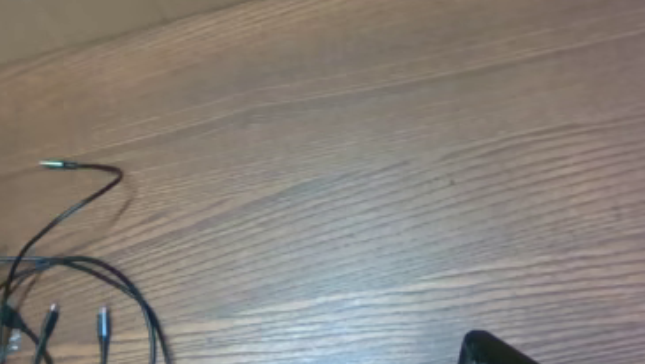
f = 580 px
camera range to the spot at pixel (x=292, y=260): 576 mm.
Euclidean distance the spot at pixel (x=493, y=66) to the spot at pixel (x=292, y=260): 301 mm.
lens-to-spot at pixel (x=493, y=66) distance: 645 mm.
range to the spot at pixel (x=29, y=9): 627 mm.
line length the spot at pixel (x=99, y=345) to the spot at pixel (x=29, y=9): 397 mm.
